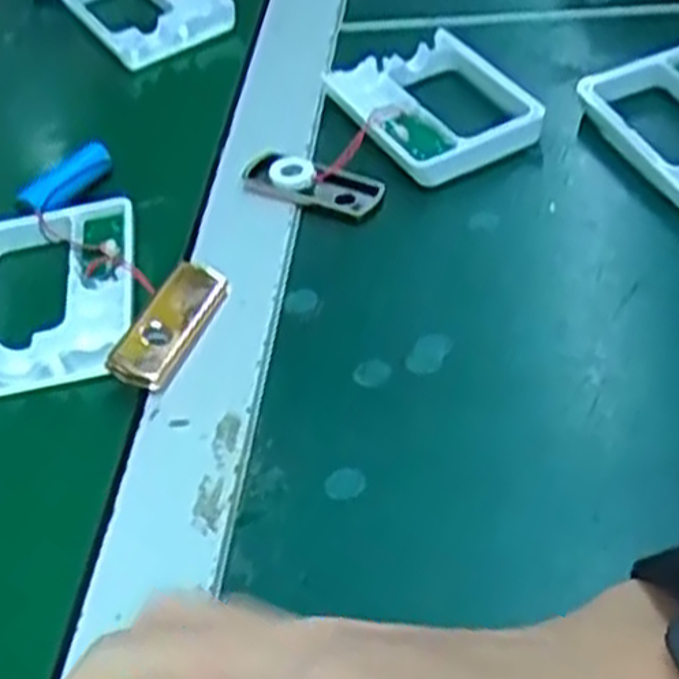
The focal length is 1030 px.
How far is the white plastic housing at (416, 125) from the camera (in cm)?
47.4
